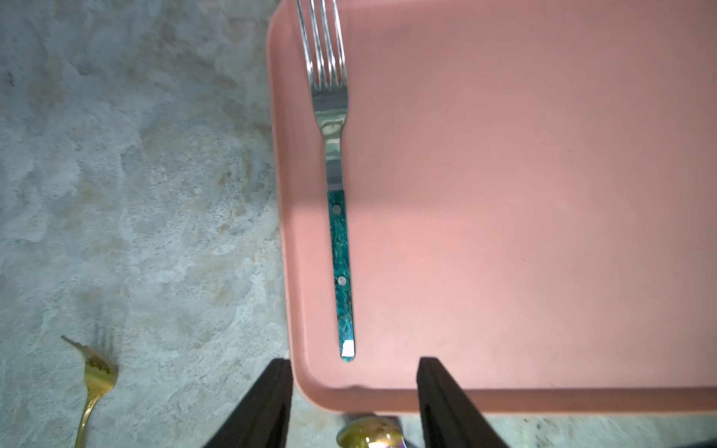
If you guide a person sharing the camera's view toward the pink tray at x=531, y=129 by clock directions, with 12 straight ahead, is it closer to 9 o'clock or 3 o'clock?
3 o'clock.

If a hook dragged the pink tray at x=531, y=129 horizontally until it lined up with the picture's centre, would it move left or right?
Left.

